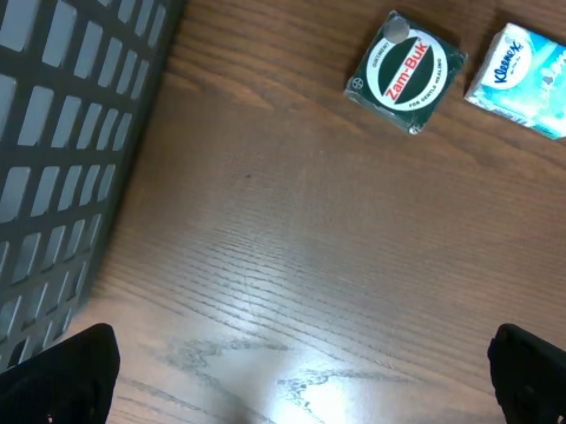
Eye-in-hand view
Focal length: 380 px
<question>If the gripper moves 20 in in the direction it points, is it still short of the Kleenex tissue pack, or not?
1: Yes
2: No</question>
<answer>2</answer>
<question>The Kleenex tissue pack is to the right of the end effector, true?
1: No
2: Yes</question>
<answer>2</answer>
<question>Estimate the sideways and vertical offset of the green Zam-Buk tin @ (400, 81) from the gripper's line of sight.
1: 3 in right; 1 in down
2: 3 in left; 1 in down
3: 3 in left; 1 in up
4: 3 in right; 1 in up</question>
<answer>4</answer>
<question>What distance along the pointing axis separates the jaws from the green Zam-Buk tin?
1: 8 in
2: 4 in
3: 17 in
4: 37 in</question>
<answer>1</answer>
